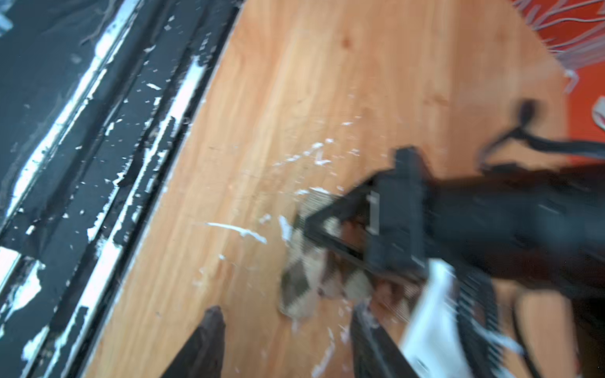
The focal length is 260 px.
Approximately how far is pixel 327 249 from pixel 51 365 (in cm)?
18.7

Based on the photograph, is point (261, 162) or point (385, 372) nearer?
point (385, 372)

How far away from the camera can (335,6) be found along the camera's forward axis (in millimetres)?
288

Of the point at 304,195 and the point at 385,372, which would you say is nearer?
the point at 385,372

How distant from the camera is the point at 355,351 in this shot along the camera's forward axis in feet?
0.32

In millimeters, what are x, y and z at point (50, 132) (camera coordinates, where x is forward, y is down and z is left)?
(155, -33, 160)

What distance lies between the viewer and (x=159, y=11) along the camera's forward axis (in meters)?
0.19

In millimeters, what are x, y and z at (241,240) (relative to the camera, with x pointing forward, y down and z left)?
(213, 38, 50)

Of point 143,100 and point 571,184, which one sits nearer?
point 571,184

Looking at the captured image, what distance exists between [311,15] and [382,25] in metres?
0.11

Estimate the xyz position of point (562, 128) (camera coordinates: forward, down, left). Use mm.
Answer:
(599, -127, -565)

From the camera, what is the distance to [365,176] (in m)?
0.29

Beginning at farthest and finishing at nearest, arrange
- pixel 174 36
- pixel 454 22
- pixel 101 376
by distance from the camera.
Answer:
pixel 454 22 → pixel 174 36 → pixel 101 376

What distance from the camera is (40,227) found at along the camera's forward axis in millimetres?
153

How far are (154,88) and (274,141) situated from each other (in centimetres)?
10.3

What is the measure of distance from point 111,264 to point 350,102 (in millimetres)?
252

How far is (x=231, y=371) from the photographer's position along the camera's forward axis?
0.20 meters

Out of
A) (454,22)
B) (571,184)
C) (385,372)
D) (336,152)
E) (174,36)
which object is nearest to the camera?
(385,372)

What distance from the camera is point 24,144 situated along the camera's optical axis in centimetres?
14.8

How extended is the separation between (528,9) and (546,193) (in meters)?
0.72

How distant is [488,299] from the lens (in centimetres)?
14.5

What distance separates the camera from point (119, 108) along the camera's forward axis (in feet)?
0.58

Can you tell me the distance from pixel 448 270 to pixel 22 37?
0.28 metres
